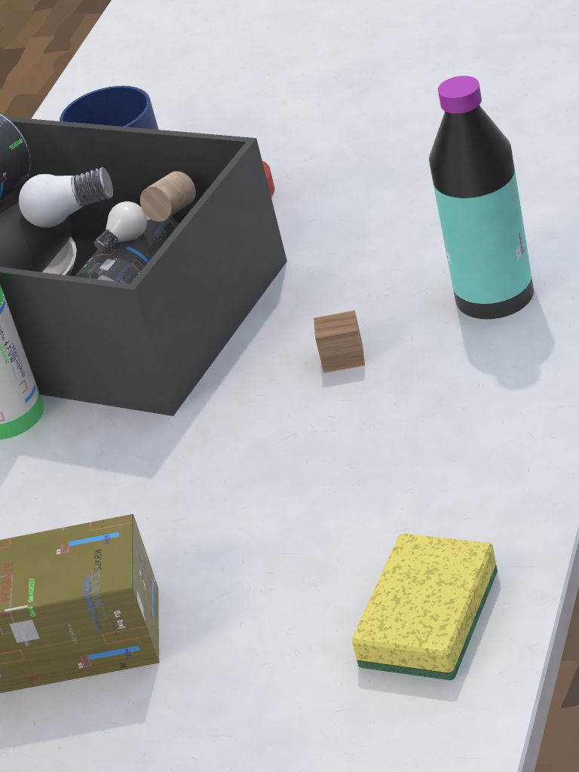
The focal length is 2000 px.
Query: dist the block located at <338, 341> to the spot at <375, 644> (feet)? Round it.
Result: roughly 1 foot
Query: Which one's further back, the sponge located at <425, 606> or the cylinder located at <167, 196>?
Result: the cylinder
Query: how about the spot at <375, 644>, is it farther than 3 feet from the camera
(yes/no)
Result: yes
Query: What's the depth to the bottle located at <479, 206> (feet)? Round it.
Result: roughly 5 feet
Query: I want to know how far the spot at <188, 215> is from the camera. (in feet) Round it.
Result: roughly 5 feet
